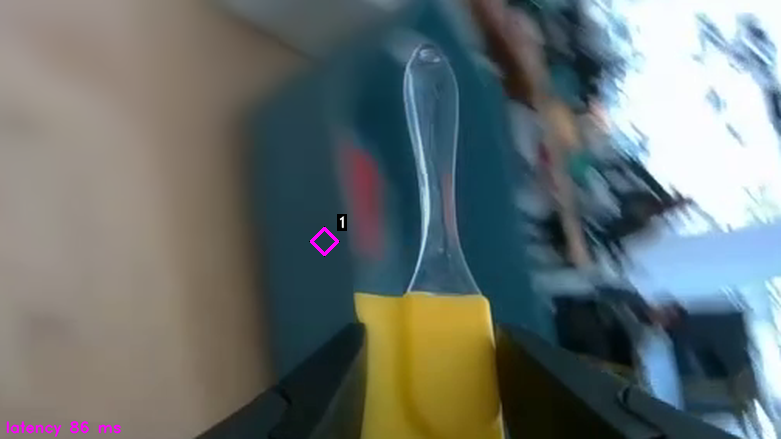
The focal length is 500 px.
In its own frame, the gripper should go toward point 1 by 2.9 cm to the left and 0.5 cm up.
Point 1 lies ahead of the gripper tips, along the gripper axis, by 5.5 cm.
